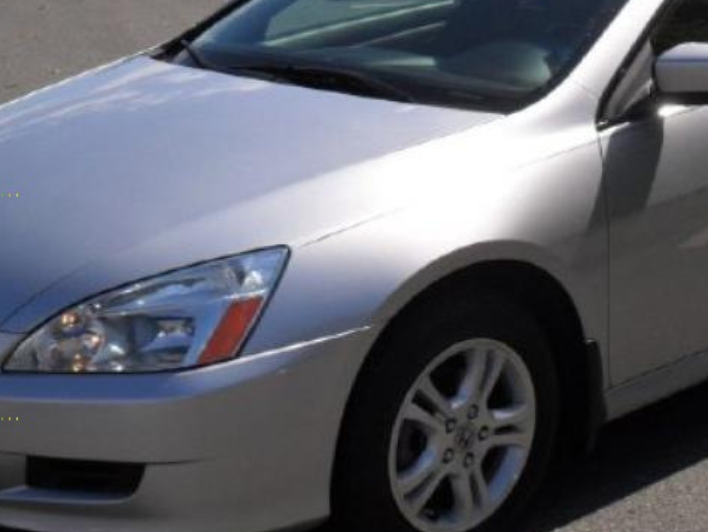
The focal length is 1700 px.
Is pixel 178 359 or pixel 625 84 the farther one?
pixel 625 84

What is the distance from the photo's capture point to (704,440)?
4.88m

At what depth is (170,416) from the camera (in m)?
3.53

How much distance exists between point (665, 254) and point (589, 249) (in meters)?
0.31

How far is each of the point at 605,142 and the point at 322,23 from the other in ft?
4.15

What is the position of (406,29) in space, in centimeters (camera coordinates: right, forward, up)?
(15, 495, 69)

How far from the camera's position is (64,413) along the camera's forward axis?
3549 mm

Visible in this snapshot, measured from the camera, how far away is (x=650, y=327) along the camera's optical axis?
14.5 ft

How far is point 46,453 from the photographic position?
3.58m

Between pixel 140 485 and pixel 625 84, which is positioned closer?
pixel 140 485

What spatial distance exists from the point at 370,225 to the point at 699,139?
45.2 inches

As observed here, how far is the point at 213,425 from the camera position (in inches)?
140

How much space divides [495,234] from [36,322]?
3.49 ft

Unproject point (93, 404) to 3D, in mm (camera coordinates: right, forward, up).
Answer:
(-535, 3539, -285)

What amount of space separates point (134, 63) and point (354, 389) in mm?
1929

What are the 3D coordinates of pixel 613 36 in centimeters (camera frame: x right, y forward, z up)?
(69, 446, 61)

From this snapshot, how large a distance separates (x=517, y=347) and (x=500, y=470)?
12.5 inches

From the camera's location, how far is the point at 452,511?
13.3 feet

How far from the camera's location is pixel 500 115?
4.27 m

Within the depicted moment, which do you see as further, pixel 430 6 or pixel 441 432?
pixel 430 6

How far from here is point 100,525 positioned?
3.62m
